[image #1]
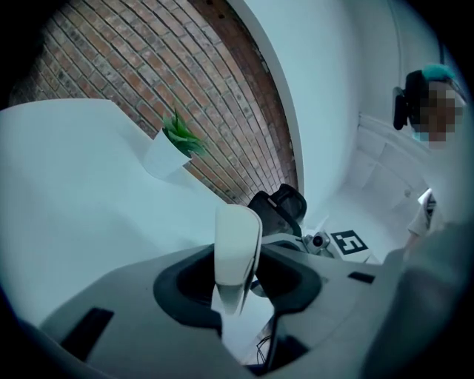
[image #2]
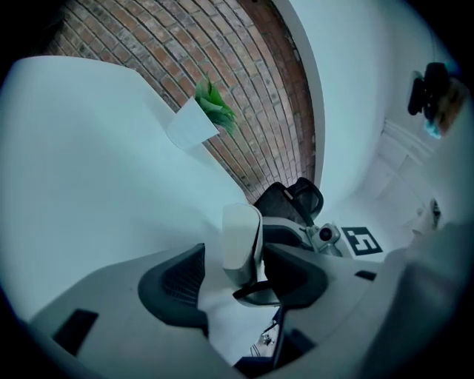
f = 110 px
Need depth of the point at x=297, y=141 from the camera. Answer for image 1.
74.3 centimeters
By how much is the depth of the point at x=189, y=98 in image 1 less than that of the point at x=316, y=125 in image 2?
19.8 centimeters
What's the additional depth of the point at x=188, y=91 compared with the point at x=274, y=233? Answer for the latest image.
24.4 centimeters
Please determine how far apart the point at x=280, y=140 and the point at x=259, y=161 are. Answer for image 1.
24.4 centimeters
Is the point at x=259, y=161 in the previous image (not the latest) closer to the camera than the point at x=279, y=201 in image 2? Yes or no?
no
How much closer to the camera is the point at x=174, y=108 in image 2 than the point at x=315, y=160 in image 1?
53.4 centimeters
